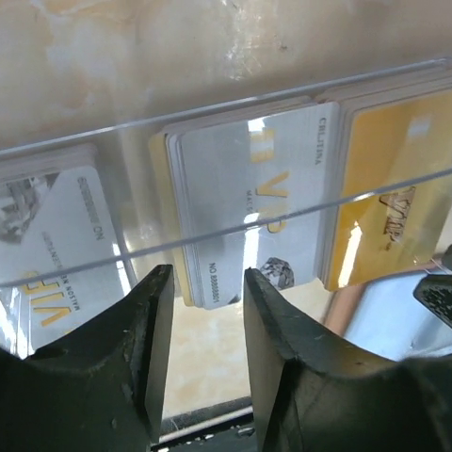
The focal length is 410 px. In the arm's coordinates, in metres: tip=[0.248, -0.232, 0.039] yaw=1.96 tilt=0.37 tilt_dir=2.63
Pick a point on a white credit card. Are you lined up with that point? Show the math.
White credit card: at (250, 165)
Going straight down, the gripper lands at: (196, 258)
Gap right in the picture ≈ 0.018 m
Gap up in the picture ≈ 0.039 m
Picture right, in the arm's axes = (cos(yaw), sin(yaw)) = (cos(1.96), sin(1.96)) = (-0.379, 0.925)
Picture up, in the arm's axes = (-sin(yaw), cos(yaw)) = (-0.925, -0.379)
Move = gap right × picture right + gap up × picture up = 0.018 × (-0.379, 0.925) + 0.039 × (-0.925, -0.379) = (-0.043, 0.002) m
Goal = tip + move = (0.248, -0.232) + (-0.043, 0.002) = (0.205, -0.230) m
Length of the move = √((-0.043)² + 0.002²) = 0.043 m
Lined up (within 0.02 m)? 0.043 ≥ 0.02, so no
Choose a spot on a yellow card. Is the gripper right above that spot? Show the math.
Yellow card: at (413, 136)
Going straight down, the gripper lands at: (196, 258)
Gap right in the picture ≈ 0.075 m
Gap up in the picture ≈ 0.047 m
Picture right, in the arm's axes = (cos(yaw), sin(yaw)) = (cos(1.96), sin(1.96)) = (-0.379, 0.925)
Picture up, in the arm's axes = (-sin(yaw), cos(yaw)) = (-0.925, -0.379)
Move = gap right × picture right + gap up × picture up = 0.075 × (-0.379, 0.925) + 0.047 × (-0.925, -0.379) = (-0.072, 0.052) m
Goal = tip + move = (0.248, -0.232) + (-0.072, 0.052) = (0.176, -0.180) m
Length of the move = √((-0.072)² + 0.052²) = 0.089 m
Lined up (within 0.02 m)? 0.089 ≥ 0.02, so no
